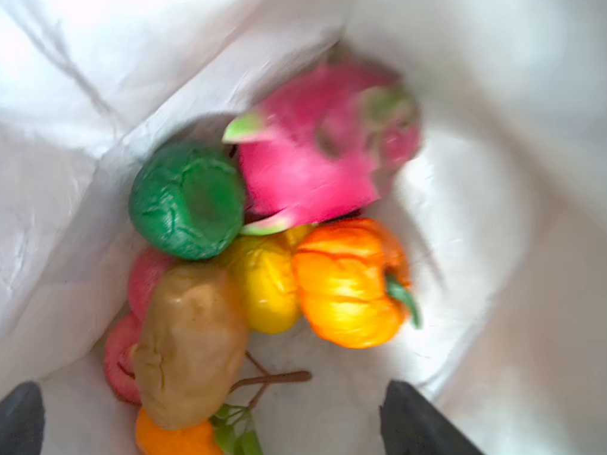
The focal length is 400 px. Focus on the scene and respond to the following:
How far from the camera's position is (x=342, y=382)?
0.287 metres

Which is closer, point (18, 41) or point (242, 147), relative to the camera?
point (18, 41)

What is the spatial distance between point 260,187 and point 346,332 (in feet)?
0.293

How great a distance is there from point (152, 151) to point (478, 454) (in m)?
0.202

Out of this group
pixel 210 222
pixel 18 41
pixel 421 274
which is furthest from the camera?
pixel 421 274

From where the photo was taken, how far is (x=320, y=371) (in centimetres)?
29.3

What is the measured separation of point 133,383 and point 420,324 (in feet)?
0.604

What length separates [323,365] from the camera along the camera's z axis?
29.3 cm

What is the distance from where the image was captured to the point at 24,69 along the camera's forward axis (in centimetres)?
9.8

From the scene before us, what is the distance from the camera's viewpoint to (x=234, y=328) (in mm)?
232

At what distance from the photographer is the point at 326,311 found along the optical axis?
9.49 inches

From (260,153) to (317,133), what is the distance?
35mm

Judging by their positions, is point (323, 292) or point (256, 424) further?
point (256, 424)

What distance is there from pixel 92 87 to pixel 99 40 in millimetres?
21

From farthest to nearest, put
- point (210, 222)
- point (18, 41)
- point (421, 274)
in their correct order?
point (421, 274)
point (210, 222)
point (18, 41)

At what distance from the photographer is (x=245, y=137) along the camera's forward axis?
22.7 cm

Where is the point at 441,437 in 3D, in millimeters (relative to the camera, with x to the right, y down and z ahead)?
(25, 37, 92)

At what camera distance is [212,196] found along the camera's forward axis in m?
0.231

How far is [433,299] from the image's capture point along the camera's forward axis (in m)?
0.271

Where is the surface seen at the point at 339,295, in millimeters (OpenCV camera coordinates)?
(17, 33, 236)

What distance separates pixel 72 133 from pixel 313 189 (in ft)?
0.424

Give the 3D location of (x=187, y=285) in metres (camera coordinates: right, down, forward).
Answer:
(-0.065, 0.030, 0.221)

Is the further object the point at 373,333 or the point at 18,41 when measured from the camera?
the point at 373,333
